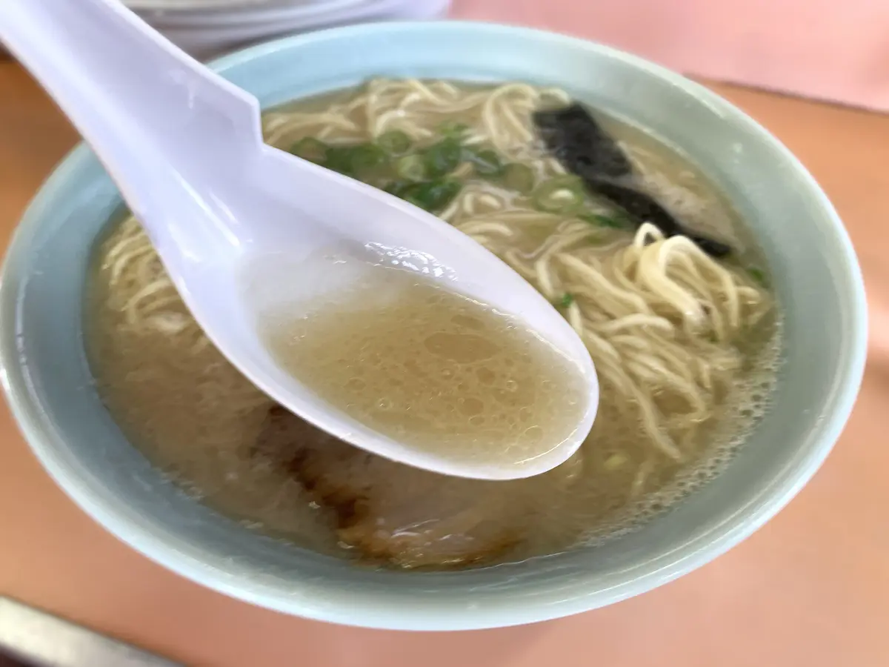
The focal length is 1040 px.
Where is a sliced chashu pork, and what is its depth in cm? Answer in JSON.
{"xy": [401, 499], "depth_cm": 23.6}
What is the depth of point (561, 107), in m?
0.324
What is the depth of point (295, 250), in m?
0.277
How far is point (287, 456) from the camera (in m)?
0.244
